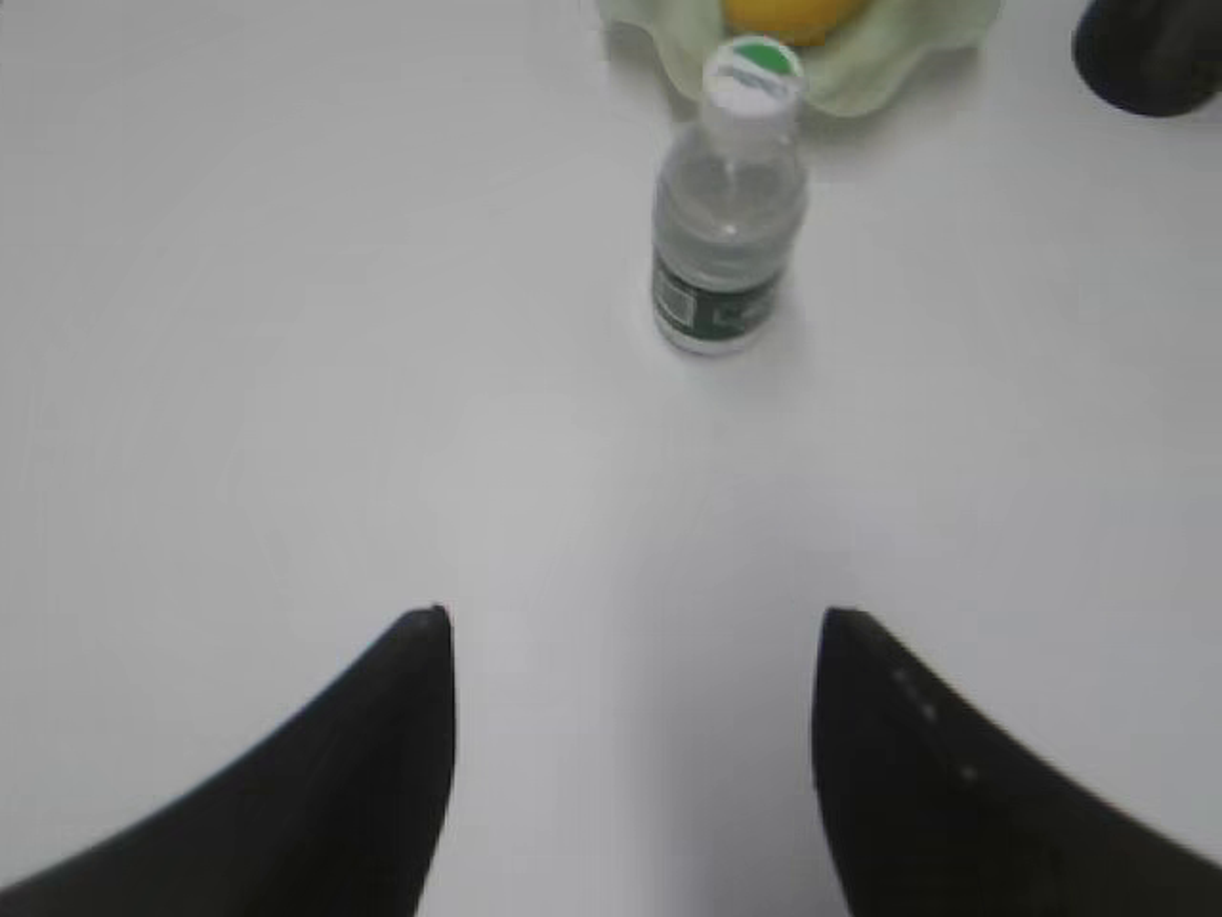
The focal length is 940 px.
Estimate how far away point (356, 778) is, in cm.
8.3
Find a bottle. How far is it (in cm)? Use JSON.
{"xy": [732, 182], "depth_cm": 33.0}
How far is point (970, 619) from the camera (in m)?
0.402
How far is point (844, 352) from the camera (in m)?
0.441
